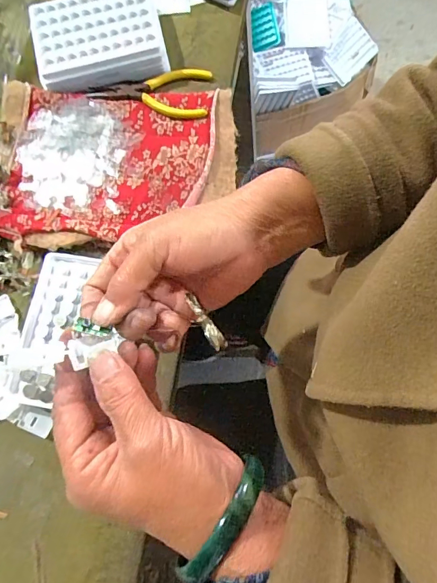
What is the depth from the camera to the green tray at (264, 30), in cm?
86.4
